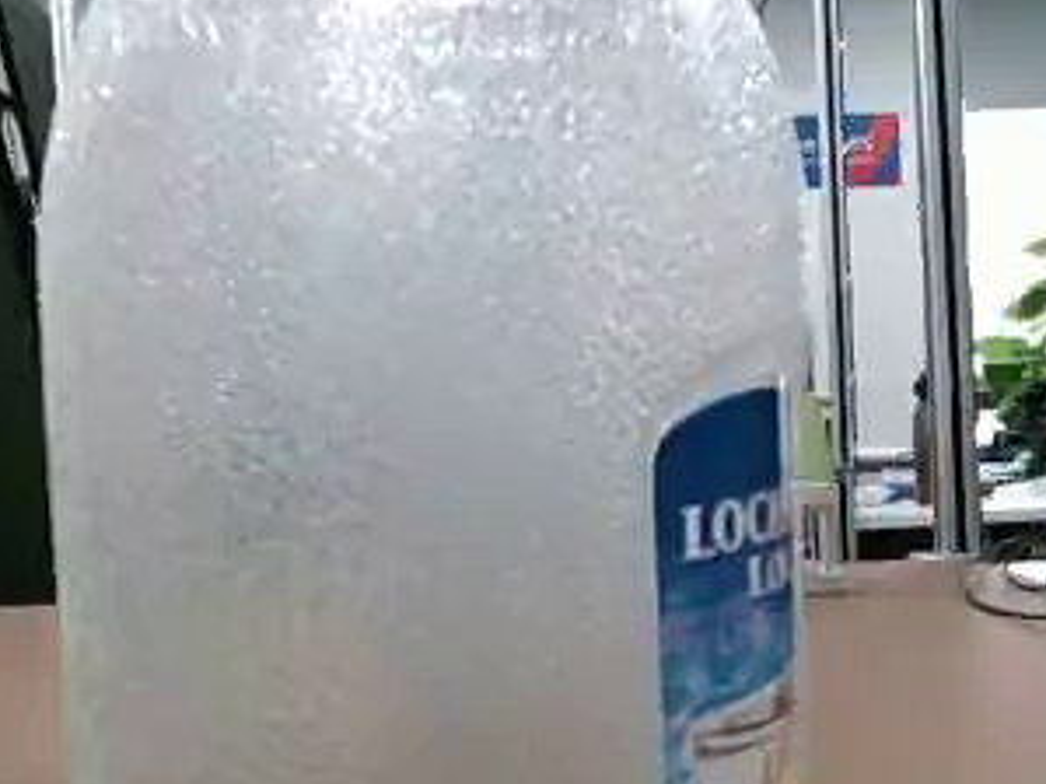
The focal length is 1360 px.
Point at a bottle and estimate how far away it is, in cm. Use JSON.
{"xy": [421, 187], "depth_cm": 12.7}
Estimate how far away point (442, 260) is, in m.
0.127
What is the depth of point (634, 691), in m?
0.133
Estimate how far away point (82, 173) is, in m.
0.136
